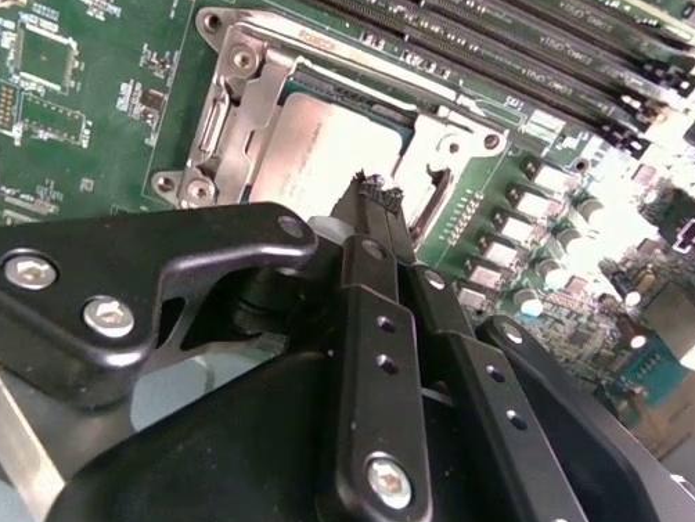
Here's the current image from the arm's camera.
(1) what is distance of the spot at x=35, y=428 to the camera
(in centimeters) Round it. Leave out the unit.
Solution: 6
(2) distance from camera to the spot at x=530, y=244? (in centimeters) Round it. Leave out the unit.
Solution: 20
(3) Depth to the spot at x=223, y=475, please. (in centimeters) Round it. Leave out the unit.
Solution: 6
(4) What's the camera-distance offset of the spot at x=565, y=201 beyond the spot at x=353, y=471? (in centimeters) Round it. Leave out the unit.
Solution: 13
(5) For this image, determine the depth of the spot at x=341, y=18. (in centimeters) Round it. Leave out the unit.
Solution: 16
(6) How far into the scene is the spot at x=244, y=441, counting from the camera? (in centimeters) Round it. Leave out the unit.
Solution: 7
